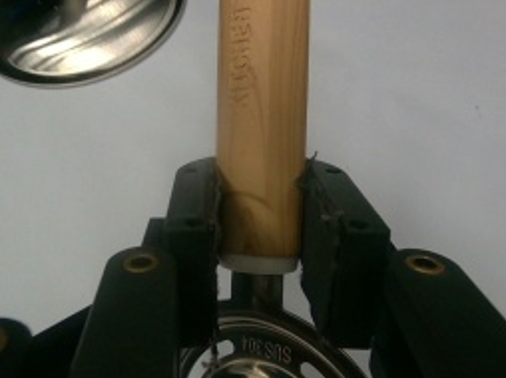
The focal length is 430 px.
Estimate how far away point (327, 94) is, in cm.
24.4
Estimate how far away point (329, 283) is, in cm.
7.7
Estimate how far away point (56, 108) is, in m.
0.257
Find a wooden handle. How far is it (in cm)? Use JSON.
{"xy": [263, 32], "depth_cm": 9.7}
